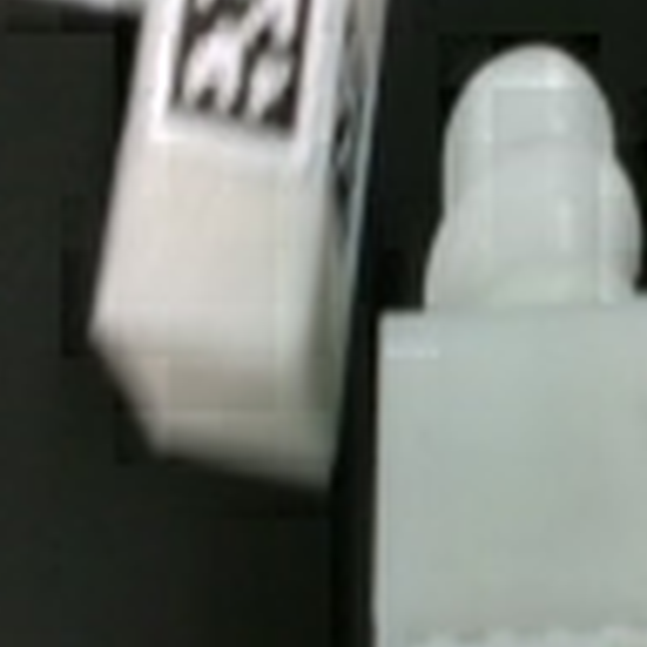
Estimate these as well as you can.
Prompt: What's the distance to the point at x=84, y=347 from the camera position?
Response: about 18.9 cm

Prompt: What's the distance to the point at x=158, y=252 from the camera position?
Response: about 15.7 cm

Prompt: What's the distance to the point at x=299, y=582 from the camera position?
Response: about 17.4 cm

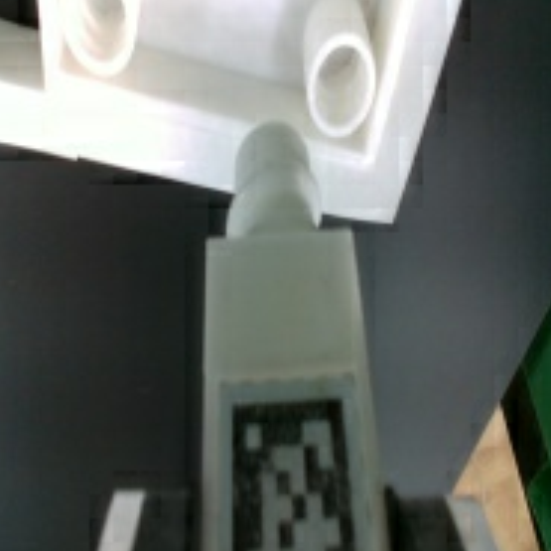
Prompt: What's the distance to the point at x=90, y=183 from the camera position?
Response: about 27.6 cm

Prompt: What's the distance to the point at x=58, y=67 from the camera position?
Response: about 21.9 cm

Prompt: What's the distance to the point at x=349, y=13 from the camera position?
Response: about 22.6 cm

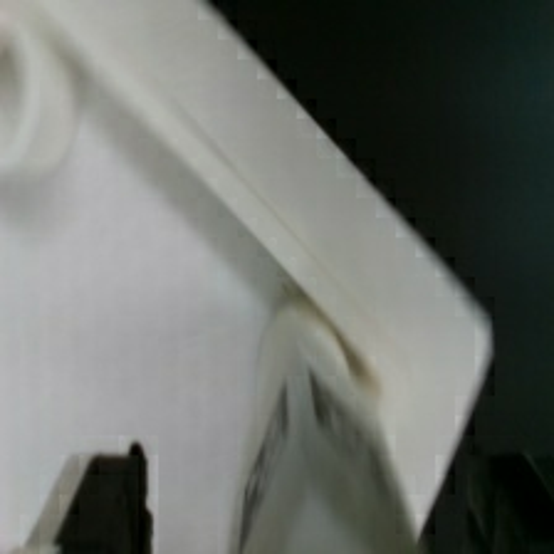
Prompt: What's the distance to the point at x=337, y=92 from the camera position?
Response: about 14.6 cm

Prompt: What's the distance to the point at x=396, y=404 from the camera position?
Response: about 12.8 cm

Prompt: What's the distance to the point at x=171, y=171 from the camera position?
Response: about 14.6 cm

